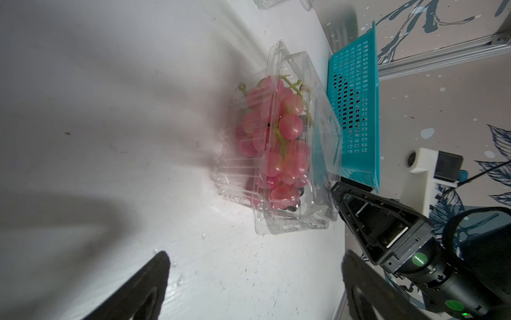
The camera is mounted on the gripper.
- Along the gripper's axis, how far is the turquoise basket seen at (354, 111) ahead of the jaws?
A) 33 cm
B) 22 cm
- A
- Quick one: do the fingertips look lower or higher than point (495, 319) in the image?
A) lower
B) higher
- B
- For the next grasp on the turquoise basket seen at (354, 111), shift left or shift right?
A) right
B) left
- A
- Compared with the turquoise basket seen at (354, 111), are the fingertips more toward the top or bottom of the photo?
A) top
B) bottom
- B
